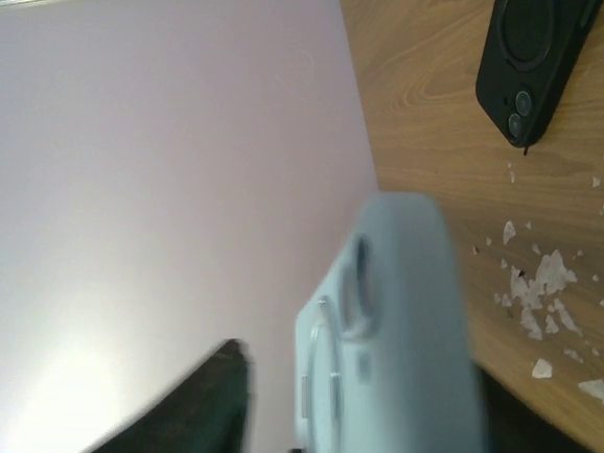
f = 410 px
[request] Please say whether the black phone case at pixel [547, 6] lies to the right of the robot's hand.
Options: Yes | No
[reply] Yes
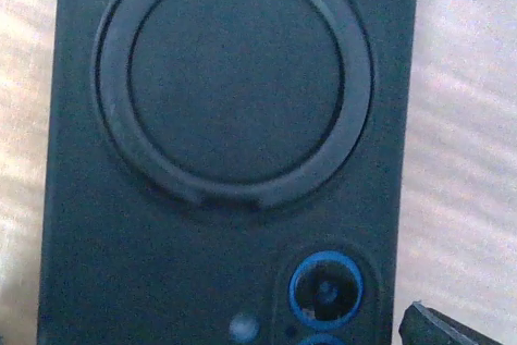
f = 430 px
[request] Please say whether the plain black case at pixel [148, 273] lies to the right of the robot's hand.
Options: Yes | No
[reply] No
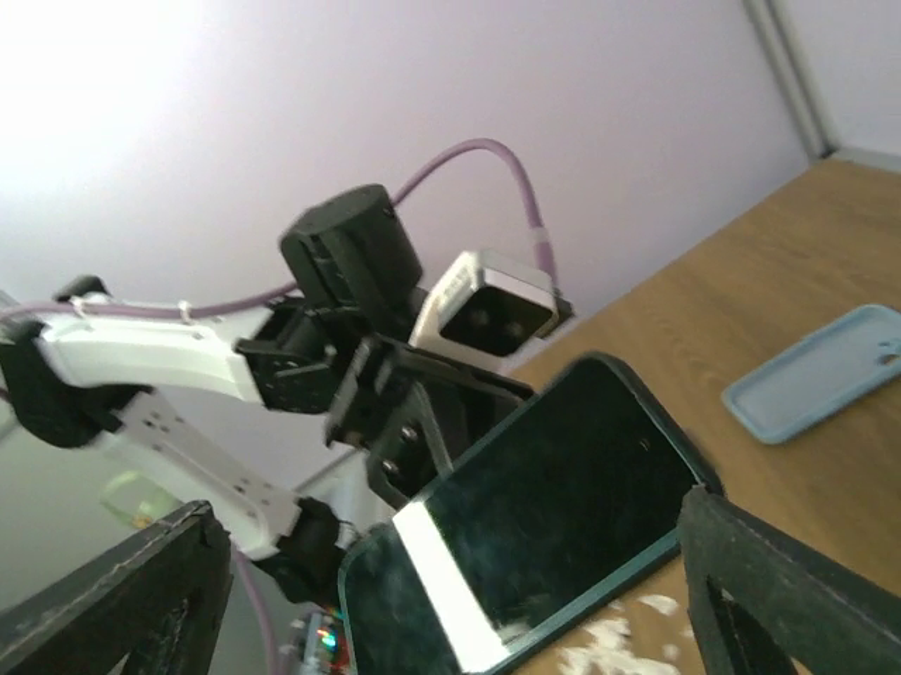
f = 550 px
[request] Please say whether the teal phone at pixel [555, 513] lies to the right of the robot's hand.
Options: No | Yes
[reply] Yes
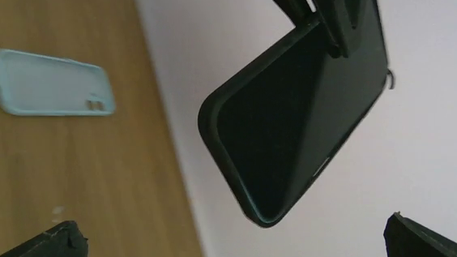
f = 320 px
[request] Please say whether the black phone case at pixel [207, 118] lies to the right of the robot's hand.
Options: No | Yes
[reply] No
